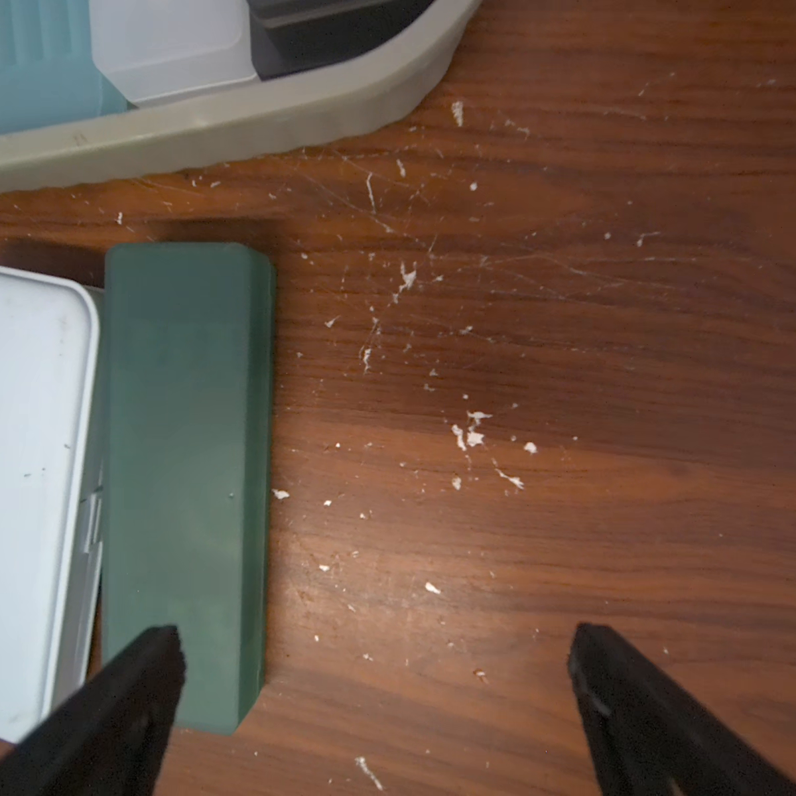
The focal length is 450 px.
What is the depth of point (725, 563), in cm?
18.1
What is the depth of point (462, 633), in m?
0.20
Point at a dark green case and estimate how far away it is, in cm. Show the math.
Pixel: (183, 448)
Opposite edges: (181, 727), (189, 243)
Apparent span = √((189 − 181)² + (727 − 243)²) = 484 px
Real span ≈ 19.5 cm
Distance = focal length × real span ÷ apparent span = 450 × 19.5 ÷ 484 = 18.1 cm
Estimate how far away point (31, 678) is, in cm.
20.2
